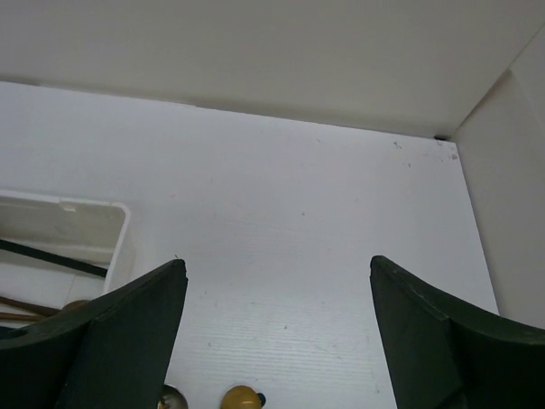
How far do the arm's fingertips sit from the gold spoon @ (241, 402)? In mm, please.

264

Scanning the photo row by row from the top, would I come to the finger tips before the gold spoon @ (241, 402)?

yes

